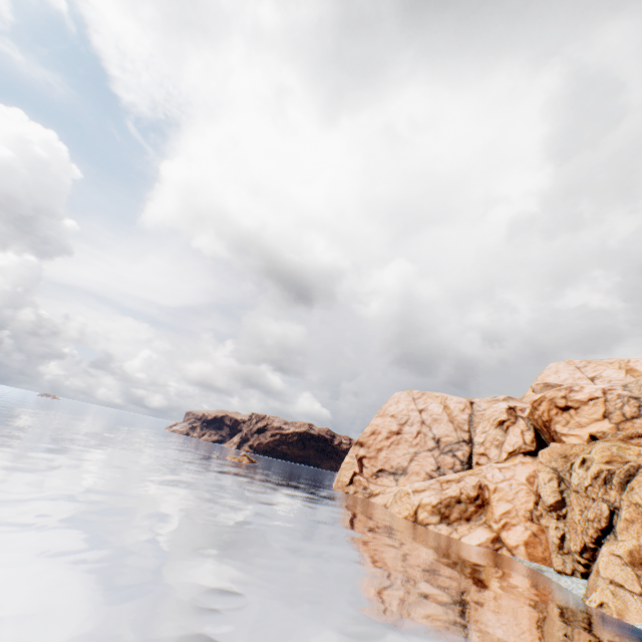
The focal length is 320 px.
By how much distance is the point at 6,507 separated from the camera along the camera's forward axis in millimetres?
20859

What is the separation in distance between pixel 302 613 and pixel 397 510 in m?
42.8

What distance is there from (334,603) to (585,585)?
96.6 feet

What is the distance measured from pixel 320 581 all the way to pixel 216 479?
108 feet

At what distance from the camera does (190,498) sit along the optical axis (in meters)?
33.8

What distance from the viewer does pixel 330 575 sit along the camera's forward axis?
70.2 feet

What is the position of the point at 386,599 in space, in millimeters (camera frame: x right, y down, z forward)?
(3998, 16937, 19531)

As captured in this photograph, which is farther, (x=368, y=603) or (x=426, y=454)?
(x=426, y=454)

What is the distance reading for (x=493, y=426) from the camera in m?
61.6

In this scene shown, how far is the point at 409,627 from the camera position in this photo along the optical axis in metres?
16.7

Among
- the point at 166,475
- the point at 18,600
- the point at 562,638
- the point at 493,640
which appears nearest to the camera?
the point at 18,600

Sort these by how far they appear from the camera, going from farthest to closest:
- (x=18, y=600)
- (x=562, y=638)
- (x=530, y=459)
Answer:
(x=530, y=459), (x=562, y=638), (x=18, y=600)

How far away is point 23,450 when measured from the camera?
38688 millimetres

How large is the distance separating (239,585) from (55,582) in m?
8.33

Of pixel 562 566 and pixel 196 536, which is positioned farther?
pixel 562 566

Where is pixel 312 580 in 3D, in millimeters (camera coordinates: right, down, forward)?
(-530, 16131, 19969)

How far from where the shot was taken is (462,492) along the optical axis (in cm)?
4881

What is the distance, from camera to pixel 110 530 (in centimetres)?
2086

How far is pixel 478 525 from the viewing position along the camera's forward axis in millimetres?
44438

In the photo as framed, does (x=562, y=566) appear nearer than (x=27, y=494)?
No

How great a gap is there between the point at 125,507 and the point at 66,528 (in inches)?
280

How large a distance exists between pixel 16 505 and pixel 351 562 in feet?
78.5

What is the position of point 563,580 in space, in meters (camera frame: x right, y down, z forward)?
(24.36, 26.08, 32.28)
